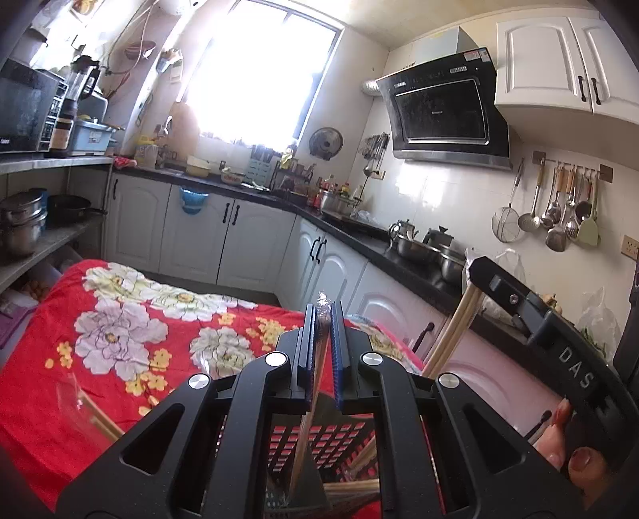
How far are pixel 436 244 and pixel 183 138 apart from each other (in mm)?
1884

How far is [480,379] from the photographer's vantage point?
1.341 ft

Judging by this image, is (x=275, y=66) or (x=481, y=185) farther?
(x=275, y=66)

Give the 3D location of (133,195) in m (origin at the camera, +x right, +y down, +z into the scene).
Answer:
(-1.097, -0.352, 1.129)

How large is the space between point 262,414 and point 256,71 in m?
2.374

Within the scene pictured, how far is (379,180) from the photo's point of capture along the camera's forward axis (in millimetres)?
1797

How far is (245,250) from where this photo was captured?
1.527 metres

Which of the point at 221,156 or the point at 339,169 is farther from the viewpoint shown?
the point at 339,169

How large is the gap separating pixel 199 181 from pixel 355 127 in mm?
1498

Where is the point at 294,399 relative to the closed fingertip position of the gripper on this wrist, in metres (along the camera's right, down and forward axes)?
(-0.007, 0.009, -0.065)

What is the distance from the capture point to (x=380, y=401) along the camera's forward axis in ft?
0.211

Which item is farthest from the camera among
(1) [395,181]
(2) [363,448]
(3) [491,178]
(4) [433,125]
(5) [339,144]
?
(5) [339,144]

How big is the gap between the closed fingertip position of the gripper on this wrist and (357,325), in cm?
47.5

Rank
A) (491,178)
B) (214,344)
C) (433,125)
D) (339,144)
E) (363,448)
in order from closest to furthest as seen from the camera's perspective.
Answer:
(363,448)
(214,344)
(491,178)
(433,125)
(339,144)

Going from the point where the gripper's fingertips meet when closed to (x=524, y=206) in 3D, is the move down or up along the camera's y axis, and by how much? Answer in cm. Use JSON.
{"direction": "up", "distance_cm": 24.4}

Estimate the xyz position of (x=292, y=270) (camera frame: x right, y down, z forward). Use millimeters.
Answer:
(-157, 94, 1486)

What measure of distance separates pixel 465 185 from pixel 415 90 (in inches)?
24.32

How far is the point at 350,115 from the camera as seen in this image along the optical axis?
2.013 metres

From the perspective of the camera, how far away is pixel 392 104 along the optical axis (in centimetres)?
137.2

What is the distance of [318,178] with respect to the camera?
2045 mm

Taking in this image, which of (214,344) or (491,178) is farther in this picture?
(491,178)

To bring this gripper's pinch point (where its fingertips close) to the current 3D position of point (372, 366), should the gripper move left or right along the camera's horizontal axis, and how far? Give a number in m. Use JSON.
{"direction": "right", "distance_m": 0.018}

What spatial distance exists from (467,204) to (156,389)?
1356mm

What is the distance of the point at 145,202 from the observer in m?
1.175

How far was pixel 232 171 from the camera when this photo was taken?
1801 mm

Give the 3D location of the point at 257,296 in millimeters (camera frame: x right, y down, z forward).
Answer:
(-418, 284, 1637)

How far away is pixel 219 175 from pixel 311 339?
1.875 meters
